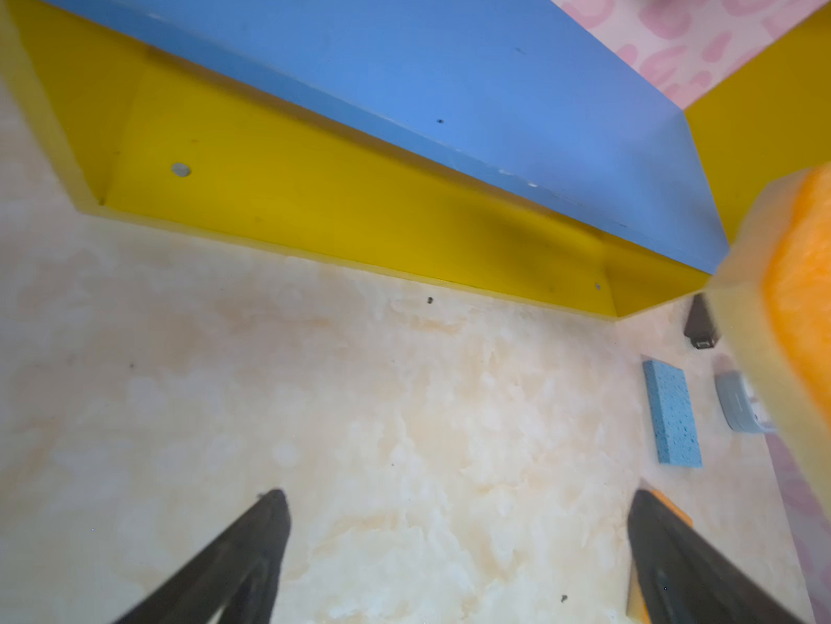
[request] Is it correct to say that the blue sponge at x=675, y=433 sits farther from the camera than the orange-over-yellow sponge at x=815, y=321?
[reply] Yes
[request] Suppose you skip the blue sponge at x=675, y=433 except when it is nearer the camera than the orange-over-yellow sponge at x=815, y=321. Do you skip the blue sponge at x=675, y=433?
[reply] Yes
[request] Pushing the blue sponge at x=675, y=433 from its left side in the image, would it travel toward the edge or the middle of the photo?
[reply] The edge
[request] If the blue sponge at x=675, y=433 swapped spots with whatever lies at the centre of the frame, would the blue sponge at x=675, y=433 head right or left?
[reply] Left
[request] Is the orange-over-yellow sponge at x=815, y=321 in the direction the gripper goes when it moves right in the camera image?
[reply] Yes
